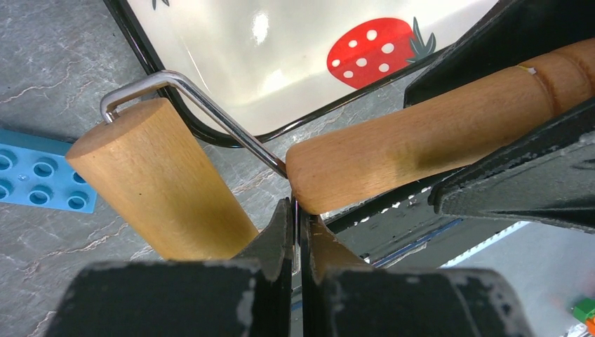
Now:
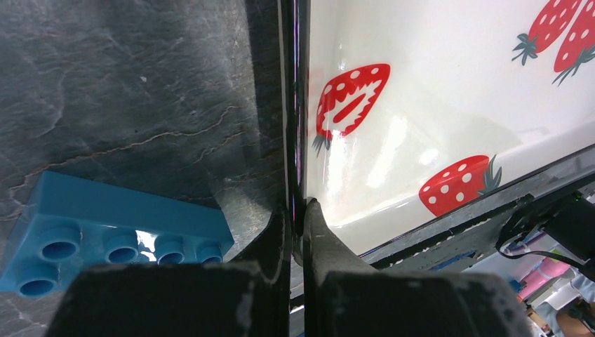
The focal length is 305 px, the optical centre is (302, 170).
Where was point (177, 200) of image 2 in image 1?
[66, 142]
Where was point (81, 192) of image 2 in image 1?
out of view
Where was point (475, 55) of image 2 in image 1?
out of view
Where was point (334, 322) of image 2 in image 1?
on the gripper
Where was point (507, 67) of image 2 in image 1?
out of view
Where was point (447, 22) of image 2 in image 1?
out of view
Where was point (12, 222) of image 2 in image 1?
out of view
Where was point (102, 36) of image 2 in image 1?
out of view
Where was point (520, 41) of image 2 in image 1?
out of view
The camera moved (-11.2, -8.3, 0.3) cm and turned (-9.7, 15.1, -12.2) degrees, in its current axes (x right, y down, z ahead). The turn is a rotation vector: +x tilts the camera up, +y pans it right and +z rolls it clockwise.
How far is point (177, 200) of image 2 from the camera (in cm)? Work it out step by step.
Same point in image 1: (66, 142)
Lens distortion: small
Without the rotation = (66, 142) rotated by (9.7, -15.1, 12.2) degrees = (-96, -9)
Shift in x = -96 - 177 = -273 px
Pixels from centre = -96 - 302 = -398 px
Depth = (focal length * move right - pixels from centre * move ahead) / shift = (305 * (-11.2) - (-398) * 0.3) / (-273) = (-3416 - (-119.4)) / (-273) = -3296.6 / (-273) = 12.1 cm
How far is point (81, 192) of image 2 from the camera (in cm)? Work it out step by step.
Same point in image 1: out of view, so can't triangulate
Depth by eye ≈ 9.1 cm
